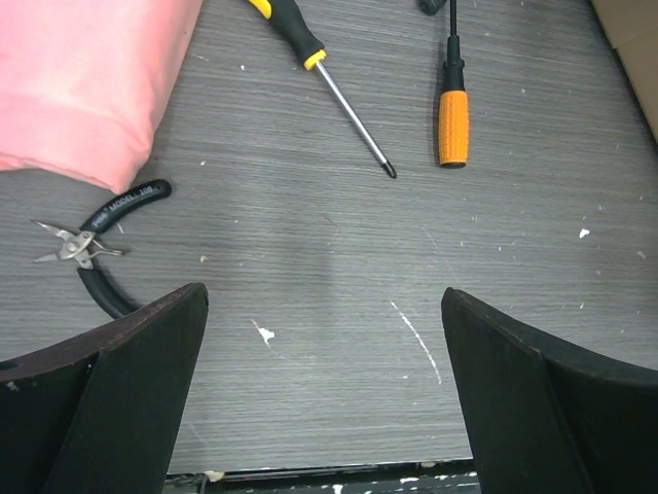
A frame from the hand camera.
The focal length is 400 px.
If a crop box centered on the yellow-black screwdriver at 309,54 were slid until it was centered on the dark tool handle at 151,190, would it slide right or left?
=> left
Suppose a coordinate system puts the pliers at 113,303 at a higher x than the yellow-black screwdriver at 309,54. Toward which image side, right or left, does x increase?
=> left
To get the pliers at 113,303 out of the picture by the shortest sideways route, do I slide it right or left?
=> left
